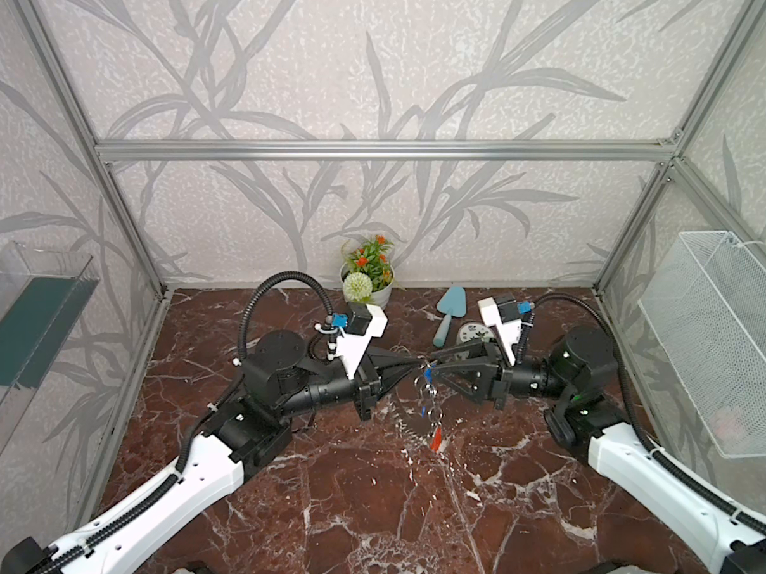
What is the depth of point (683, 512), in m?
0.473
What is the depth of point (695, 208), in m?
0.899
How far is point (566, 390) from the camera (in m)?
0.602
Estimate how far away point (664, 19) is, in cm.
81.6
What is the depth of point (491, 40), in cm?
83.9
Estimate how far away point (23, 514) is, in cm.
78.9
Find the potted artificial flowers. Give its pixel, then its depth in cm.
(367, 275), 105.1 cm
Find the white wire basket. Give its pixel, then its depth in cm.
(753, 386), 79.0 cm
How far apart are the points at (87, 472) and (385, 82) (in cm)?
98.3
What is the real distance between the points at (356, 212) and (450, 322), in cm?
35.2
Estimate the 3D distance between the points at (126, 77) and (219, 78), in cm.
17.2
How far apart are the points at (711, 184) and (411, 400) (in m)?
0.727
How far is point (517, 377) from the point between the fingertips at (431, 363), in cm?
11.8
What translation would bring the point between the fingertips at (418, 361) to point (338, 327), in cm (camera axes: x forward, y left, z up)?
-7.5, 10.5, 4.7
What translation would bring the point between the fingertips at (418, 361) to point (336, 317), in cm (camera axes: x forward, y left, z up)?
-9.0, 10.7, 5.8
